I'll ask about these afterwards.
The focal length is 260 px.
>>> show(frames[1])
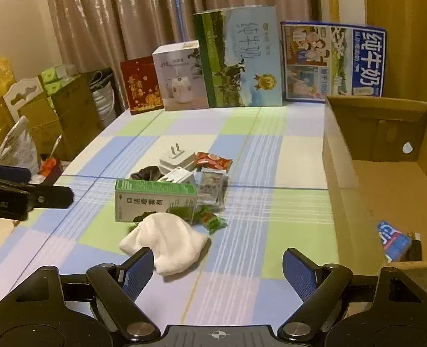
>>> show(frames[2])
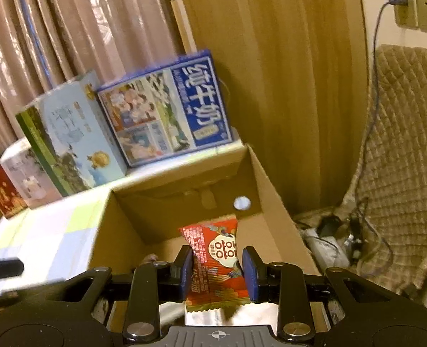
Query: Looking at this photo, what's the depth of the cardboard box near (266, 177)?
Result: 0.30 m
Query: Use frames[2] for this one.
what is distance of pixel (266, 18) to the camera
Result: 0.59 m
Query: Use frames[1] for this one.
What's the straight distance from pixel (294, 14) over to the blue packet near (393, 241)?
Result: 1.44 m
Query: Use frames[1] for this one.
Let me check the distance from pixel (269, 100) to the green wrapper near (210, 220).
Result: 0.43 m
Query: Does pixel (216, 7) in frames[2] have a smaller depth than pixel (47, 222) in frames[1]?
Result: no
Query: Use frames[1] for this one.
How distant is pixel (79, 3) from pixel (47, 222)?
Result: 1.76 m
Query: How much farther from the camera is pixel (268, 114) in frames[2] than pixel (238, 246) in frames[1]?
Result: 0.39 m
